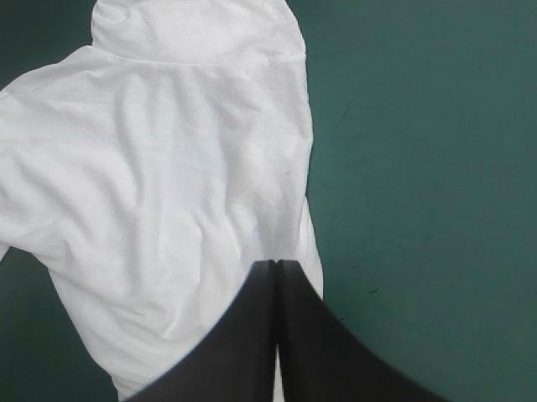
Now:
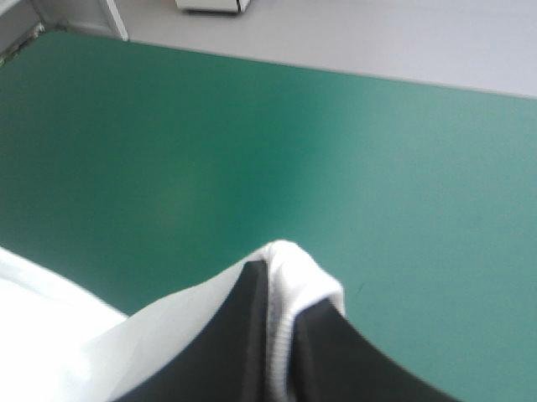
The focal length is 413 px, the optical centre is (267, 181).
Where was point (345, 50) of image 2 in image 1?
out of view
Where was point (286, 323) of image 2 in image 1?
moved
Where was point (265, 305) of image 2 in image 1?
on the gripper
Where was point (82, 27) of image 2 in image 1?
out of view
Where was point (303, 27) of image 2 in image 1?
out of view
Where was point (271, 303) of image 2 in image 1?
moved
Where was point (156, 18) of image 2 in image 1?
out of view
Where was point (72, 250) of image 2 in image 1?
out of view
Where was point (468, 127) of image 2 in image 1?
out of view
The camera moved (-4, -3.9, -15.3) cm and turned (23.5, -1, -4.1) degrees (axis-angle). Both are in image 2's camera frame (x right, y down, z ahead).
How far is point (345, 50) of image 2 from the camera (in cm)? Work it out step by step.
In image 1: out of view, so can't triangulate
Depth by eye ≈ 210.7 cm
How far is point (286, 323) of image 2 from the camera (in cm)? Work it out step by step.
In image 1: it moved, so can't triangulate
Depth by eye ≈ 9.6 cm
